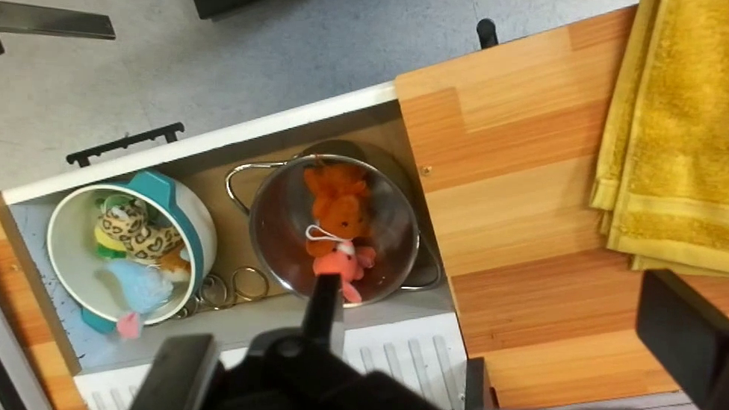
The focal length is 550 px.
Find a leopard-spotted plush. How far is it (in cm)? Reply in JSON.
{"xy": [150, 240], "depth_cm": 44.6}
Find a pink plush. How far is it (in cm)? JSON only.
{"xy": [346, 262], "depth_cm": 43.7}
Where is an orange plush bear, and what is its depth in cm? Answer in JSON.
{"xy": [335, 182], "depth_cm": 42.4}
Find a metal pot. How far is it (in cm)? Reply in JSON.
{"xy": [279, 212], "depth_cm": 44.2}
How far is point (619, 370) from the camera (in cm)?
37.1
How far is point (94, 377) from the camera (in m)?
0.451
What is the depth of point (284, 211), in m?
0.445
